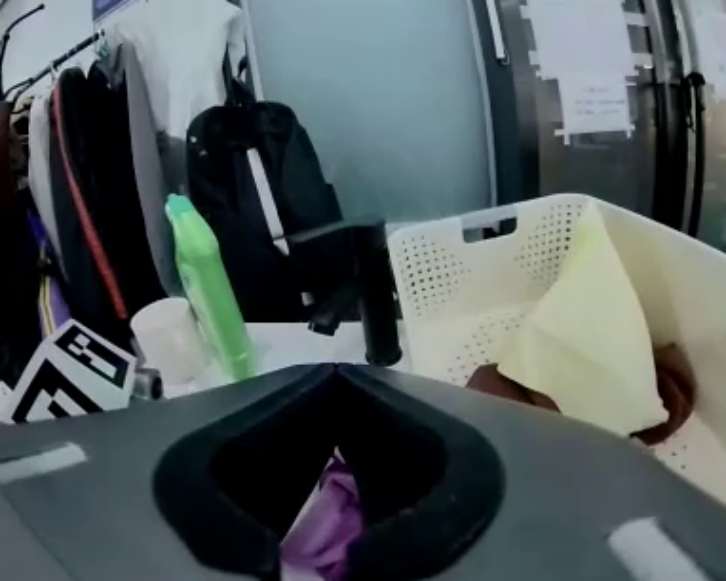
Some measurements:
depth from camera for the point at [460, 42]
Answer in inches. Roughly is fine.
30 in

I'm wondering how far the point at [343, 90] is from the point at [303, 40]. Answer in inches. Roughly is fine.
10 in

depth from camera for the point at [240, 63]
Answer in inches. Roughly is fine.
20 in

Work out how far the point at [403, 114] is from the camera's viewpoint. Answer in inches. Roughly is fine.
36 in

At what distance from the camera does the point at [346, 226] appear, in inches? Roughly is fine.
10 in

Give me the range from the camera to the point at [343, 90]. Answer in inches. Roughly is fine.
35 in

